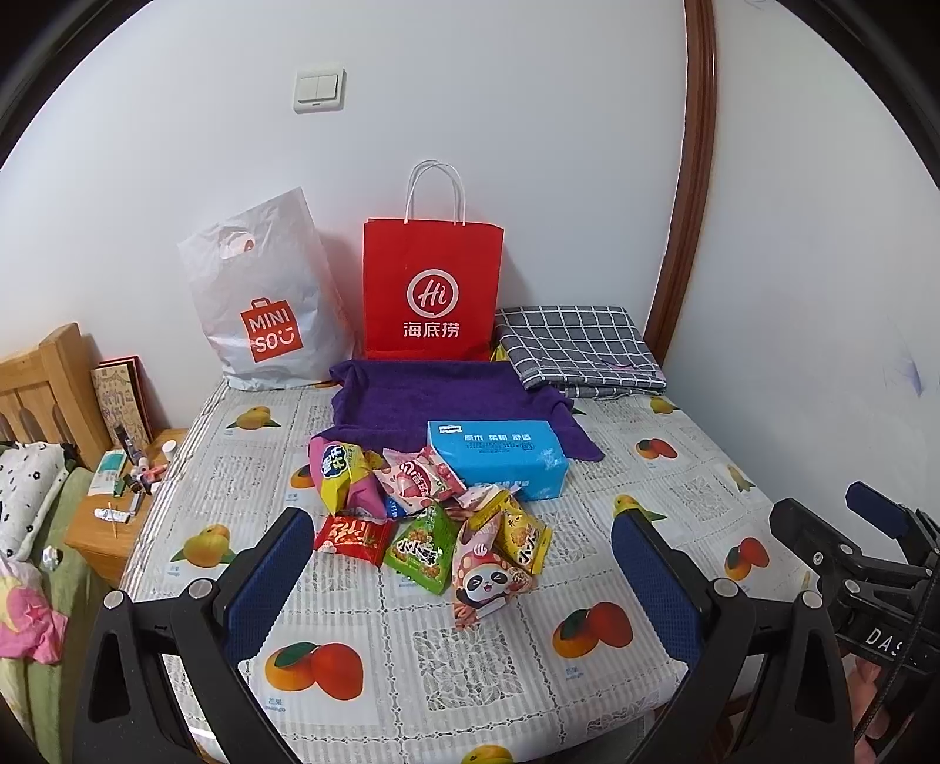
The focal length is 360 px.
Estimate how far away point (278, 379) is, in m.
0.566
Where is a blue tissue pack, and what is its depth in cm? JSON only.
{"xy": [517, 452], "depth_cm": 40.0}
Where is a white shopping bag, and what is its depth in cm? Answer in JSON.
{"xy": [262, 287], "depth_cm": 46.1}
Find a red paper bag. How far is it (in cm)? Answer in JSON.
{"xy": [429, 274], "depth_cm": 55.5}
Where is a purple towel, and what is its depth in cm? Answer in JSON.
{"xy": [386, 404], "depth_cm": 55.8}
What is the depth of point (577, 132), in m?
0.536
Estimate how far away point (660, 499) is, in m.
0.426
